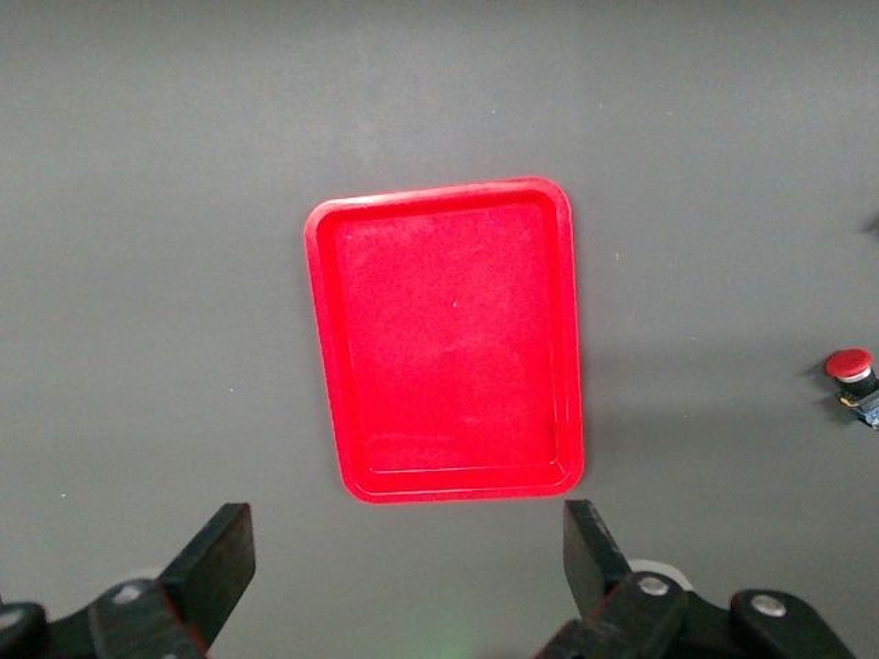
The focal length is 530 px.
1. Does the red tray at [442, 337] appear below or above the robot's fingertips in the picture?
above
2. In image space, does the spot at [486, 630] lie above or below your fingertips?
below
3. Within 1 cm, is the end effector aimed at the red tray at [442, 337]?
no
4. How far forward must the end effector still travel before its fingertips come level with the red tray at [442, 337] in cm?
41.3
